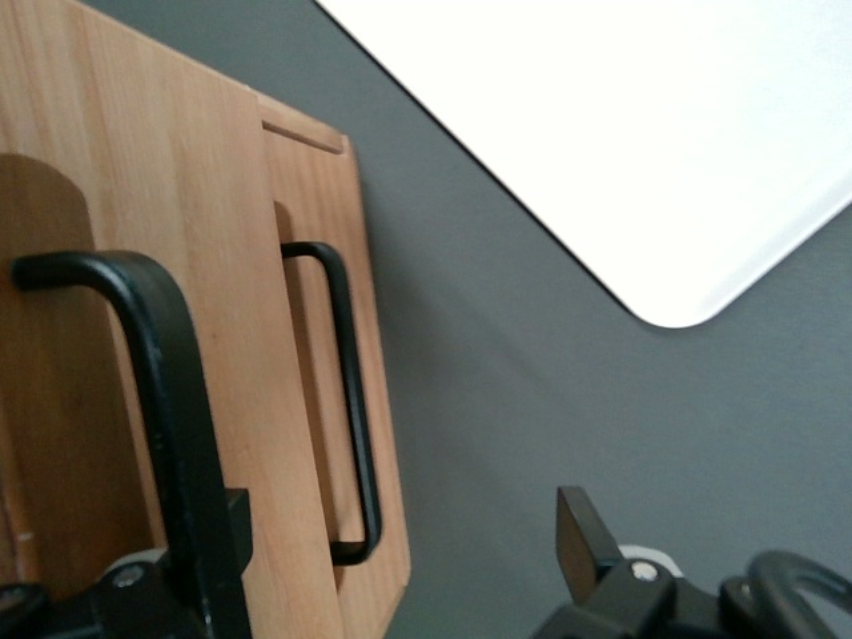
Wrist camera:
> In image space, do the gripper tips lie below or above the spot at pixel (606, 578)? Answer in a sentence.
In the photo, the gripper tips are above the spot at pixel (606, 578).
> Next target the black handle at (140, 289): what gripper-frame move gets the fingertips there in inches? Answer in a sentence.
The hand-frame displacement from the fingertips to the black handle at (140, 289) is 2.0 inches to the left, 2.6 inches up and 1.6 inches back.
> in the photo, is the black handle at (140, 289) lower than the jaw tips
No.
